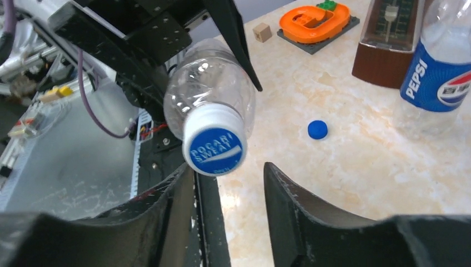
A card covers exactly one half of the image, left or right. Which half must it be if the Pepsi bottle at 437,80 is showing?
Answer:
left
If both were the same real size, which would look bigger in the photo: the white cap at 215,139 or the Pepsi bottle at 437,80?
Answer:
the white cap
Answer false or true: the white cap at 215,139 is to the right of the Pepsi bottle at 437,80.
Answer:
false
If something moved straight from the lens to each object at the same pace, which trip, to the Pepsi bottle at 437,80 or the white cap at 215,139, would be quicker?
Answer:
the white cap
